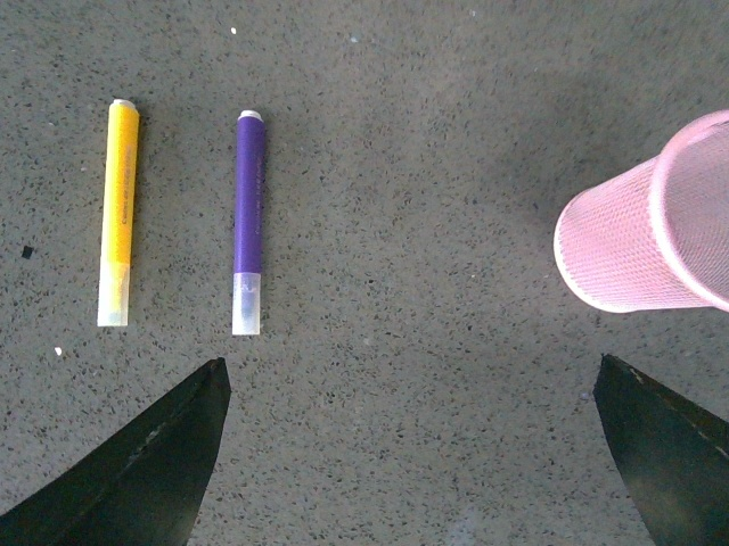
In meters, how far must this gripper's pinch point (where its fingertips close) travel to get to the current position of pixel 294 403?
0.170

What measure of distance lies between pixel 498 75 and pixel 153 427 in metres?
0.296

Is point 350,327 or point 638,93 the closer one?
point 350,327

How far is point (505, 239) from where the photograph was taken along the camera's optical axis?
10.95 inches

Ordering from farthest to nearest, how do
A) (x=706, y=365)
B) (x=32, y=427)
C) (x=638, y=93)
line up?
1. (x=638, y=93)
2. (x=706, y=365)
3. (x=32, y=427)

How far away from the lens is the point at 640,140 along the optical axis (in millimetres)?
292

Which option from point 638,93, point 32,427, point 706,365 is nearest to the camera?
point 32,427

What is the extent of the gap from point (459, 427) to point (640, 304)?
0.383 feet

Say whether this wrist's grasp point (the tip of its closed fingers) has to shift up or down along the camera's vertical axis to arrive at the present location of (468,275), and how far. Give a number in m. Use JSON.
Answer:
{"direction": "up", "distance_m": 0.024}

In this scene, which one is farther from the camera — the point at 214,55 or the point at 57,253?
the point at 214,55

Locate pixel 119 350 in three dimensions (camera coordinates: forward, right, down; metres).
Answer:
(0.256, -0.139, 0.040)

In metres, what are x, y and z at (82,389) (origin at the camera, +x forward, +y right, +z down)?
(0.252, -0.158, 0.062)

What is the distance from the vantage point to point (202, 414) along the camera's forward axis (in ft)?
0.279

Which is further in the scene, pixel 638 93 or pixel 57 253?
pixel 638 93

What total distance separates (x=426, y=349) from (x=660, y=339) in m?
0.144

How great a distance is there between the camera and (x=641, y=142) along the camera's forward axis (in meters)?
0.291

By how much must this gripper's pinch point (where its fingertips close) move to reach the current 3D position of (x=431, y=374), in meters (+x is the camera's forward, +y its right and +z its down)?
(0.162, 0.030, 0.034)

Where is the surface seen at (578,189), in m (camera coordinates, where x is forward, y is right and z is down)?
(0.285, 0.135, -0.057)

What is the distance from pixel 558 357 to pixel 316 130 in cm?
20.2

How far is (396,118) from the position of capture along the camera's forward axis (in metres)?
0.285

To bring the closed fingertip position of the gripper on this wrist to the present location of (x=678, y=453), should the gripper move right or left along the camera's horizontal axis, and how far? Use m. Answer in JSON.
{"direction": "right", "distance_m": 0.045}

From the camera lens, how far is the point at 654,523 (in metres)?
0.083

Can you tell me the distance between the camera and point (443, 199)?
0.917ft

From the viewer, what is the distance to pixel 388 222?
0.903 ft

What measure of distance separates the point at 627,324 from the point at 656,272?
0.094 m

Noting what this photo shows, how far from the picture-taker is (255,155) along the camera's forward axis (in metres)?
0.265

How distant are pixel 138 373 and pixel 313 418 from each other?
10.2 centimetres
